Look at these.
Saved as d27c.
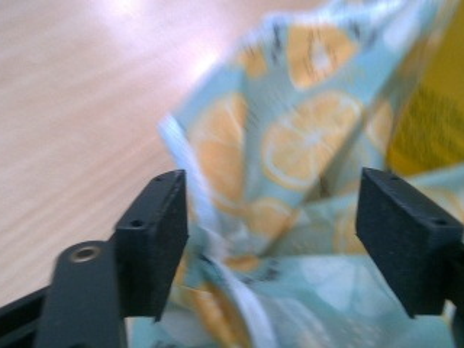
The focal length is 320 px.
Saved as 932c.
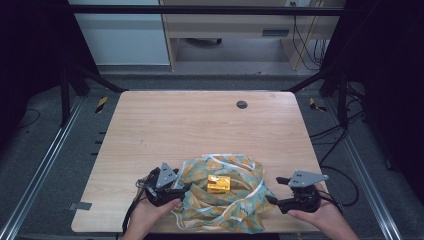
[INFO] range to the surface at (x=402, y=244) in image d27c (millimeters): 78
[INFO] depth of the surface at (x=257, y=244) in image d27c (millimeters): 152
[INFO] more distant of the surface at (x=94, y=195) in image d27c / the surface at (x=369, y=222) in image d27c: surface at (x=94, y=195) in image d27c
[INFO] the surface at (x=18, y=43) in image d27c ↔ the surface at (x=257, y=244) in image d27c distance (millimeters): 332
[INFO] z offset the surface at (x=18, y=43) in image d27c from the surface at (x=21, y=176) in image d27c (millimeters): 106
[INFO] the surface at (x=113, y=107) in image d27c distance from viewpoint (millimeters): 252
